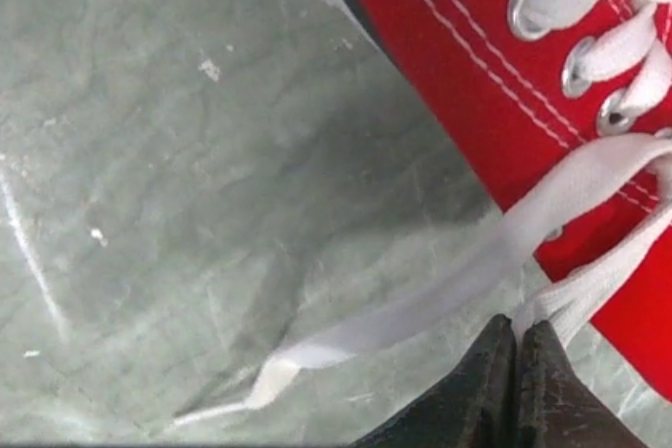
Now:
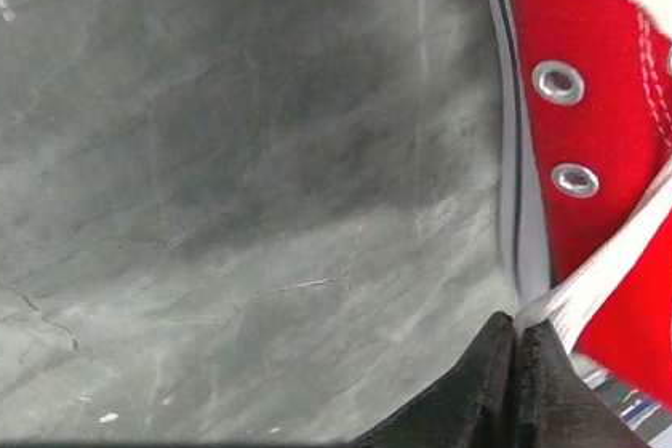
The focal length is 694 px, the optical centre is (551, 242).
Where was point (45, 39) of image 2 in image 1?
[130, 252]
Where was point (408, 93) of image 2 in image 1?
[419, 247]
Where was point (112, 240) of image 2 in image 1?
[193, 378]
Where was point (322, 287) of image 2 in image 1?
[370, 399]
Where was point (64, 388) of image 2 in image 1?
out of view
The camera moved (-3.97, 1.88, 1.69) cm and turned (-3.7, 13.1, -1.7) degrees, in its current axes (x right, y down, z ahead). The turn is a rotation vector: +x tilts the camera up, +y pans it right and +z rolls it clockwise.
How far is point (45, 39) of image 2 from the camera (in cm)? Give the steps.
Match in image 1: (130, 252)
Lens distortion: too large to triangulate
Depth by eye ≈ 9.2 cm
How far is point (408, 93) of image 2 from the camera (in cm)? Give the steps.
Match in image 1: (419, 247)
Lens distortion: small
With the camera's turn undone = (419, 247) rotated by (3.7, -13.1, 1.7) degrees = (244, 194)
Disparity in x = 244 - 408 = -164 px
Pixels from centre = 244 - 551 = -307 px
Depth = (focal length · move right - pixels from centre · move ahead) / disparity = (694 · (-3.97) - (-307) · 1.69) / (-164) = (-2755.18 - (-518.83)) / (-164) = -2236.35 / (-164) = 13.6 cm
